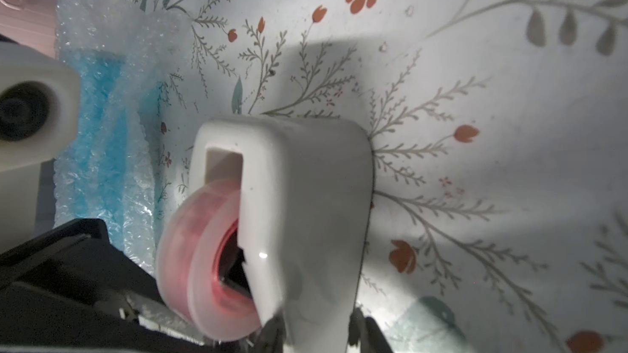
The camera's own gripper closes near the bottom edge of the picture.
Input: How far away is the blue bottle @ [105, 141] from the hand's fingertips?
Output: around 20.5 cm
